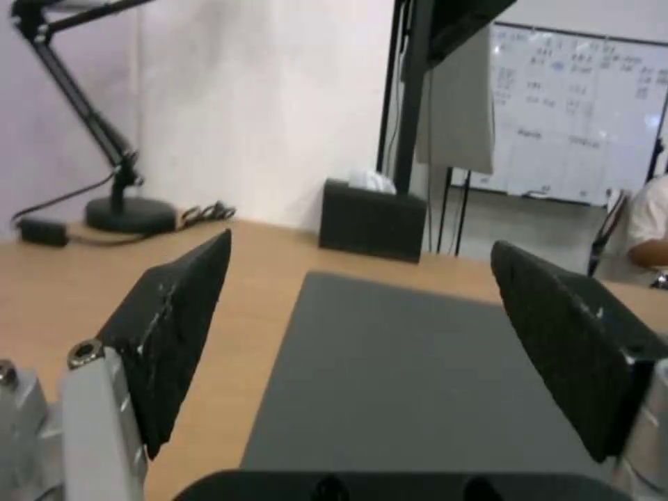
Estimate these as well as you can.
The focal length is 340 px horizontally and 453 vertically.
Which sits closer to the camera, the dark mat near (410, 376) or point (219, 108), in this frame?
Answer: the dark mat near (410, 376)
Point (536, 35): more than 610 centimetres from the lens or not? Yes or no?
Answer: no
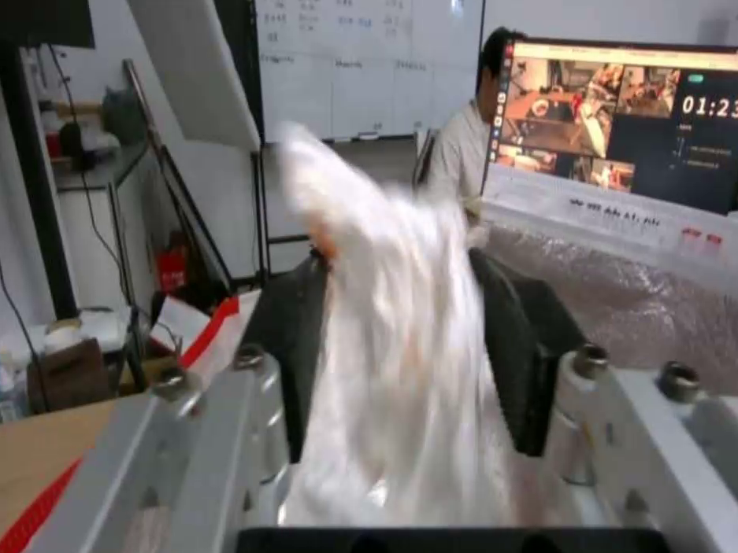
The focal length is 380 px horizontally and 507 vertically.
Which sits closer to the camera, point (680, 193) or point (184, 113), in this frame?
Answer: point (680, 193)
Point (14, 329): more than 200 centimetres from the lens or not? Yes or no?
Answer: no
